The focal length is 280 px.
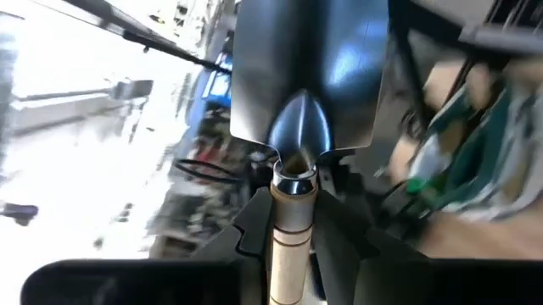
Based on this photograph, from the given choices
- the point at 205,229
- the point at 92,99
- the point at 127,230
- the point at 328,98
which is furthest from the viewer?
the point at 205,229

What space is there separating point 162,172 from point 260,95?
4241mm

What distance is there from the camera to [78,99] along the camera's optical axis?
9.094 ft

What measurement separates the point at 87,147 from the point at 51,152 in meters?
0.366

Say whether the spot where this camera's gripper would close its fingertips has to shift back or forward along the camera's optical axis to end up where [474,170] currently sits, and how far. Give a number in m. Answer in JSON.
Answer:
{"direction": "forward", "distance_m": 0.322}

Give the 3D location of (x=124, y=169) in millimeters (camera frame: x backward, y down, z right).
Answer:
(-3467, 191, -1889)

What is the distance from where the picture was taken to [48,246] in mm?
2737

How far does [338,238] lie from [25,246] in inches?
138.76

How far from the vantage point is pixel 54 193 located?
2.756 meters

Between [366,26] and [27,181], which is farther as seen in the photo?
[27,181]

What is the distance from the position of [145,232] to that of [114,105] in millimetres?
1780

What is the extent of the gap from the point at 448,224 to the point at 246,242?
0.555m

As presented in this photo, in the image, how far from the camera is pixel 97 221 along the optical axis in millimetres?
3195

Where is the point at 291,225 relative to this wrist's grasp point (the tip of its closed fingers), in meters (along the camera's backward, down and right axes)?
(0.014, 0.006, -0.004)

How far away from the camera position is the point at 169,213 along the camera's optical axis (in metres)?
4.184

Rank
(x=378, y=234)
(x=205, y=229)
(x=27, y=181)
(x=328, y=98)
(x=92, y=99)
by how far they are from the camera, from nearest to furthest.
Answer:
(x=378, y=234)
(x=328, y=98)
(x=27, y=181)
(x=92, y=99)
(x=205, y=229)

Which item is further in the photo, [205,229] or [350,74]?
[205,229]

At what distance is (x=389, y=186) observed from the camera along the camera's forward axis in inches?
26.54

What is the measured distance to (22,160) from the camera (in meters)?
2.448

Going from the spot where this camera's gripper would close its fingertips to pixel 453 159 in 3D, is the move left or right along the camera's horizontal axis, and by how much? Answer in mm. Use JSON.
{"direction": "right", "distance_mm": 284}

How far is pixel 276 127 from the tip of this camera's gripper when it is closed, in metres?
0.035

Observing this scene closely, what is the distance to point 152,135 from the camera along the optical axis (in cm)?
375.5

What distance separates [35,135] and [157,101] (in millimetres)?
1468

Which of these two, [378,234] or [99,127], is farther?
[99,127]

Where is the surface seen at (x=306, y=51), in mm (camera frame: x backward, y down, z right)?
(-84, -32, 10)

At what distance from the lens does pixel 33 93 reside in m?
2.369

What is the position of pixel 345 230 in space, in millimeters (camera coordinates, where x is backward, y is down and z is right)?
(-70, 19, 18)
